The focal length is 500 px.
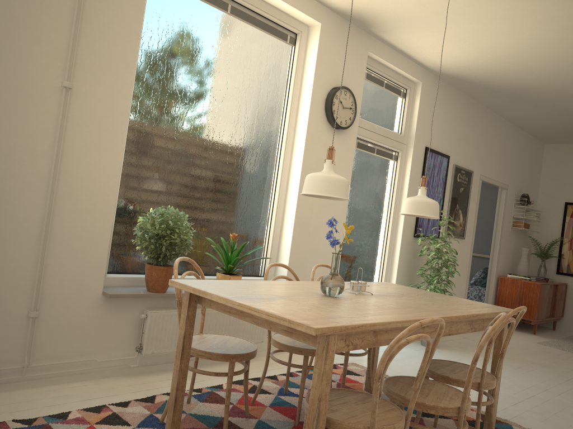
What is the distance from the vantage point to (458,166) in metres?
5.97

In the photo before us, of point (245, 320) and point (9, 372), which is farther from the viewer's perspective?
point (9, 372)

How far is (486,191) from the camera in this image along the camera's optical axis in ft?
28.4

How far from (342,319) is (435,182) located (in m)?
4.12

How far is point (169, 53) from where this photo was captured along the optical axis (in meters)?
3.33

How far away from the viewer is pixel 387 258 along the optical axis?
5.24m

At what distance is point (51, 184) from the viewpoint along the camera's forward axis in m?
2.67

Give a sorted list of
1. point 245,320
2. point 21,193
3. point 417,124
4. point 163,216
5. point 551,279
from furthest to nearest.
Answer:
point 551,279
point 417,124
point 163,216
point 21,193
point 245,320

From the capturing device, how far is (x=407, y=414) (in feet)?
6.15

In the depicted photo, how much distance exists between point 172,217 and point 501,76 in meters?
3.88

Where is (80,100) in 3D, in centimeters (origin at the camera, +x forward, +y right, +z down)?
(277, -115, -62)

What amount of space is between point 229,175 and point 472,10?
227cm

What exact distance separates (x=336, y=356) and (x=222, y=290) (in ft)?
7.89

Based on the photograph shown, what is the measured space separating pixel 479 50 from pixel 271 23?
79.0 inches

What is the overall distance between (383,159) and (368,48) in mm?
1123

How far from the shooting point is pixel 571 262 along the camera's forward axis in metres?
7.59

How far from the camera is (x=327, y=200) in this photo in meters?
4.34

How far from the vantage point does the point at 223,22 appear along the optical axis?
3.62 m

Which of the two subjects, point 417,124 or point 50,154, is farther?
point 417,124

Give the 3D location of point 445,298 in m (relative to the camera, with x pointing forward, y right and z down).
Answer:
(2.98, 0.95, 0.53)

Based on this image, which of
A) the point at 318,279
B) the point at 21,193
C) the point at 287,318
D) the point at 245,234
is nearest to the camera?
the point at 287,318

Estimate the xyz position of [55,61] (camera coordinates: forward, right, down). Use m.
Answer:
(2.66, -1.24, -0.80)

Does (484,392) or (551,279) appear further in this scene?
(551,279)
